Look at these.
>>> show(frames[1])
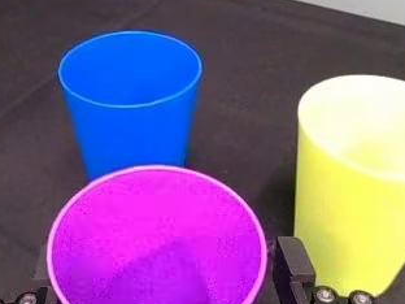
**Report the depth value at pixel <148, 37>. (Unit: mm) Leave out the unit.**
248

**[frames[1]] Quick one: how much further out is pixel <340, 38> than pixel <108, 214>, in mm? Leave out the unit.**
244

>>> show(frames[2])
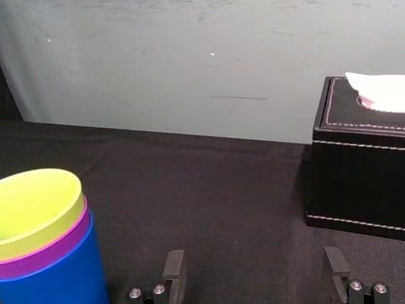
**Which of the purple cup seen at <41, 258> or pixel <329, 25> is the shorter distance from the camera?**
purple cup seen at <41, 258>

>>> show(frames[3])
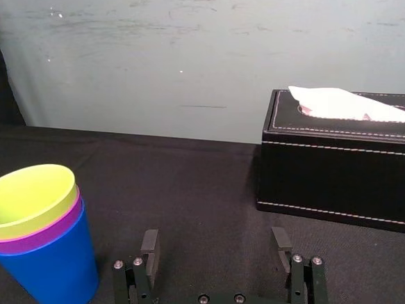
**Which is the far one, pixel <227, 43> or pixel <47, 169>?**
pixel <227, 43>

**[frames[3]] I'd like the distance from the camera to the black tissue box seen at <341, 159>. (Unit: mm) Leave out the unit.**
243

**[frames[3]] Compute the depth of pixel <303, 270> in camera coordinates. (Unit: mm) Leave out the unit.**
146

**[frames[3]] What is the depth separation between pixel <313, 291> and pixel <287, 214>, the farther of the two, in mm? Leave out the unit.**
153

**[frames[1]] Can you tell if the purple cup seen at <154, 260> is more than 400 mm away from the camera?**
Nope.

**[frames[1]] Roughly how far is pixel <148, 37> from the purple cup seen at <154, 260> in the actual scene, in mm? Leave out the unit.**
113

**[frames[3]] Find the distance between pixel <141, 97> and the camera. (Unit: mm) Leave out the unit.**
740

